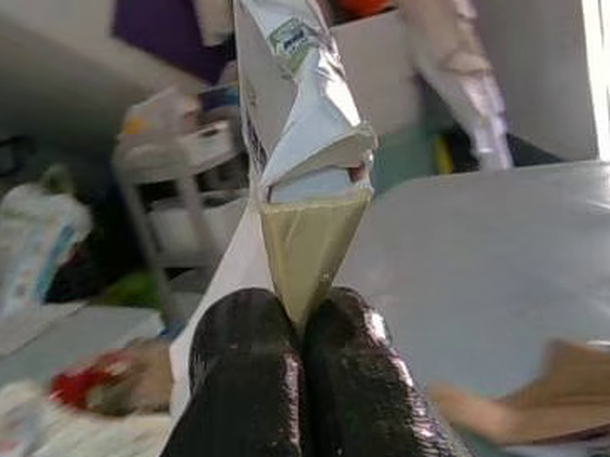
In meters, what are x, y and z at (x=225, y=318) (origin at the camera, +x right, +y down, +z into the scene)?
(-0.010, 0.011, 0.084)

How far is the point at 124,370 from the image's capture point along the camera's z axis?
42.2cm

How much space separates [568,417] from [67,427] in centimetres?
24.5

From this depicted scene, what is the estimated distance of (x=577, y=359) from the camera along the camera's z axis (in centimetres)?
34.9

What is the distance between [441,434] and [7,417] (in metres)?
0.34

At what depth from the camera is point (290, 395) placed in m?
0.07

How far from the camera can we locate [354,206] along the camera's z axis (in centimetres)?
9.1

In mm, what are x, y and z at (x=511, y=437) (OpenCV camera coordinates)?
(90, 92, 301)

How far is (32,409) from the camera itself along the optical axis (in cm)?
35.2

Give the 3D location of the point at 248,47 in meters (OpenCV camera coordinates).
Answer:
(-0.010, -0.031, 0.117)

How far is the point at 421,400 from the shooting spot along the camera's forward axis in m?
0.07

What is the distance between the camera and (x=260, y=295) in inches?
3.57

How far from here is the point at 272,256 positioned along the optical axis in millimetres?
91

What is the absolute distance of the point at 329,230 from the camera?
91 millimetres
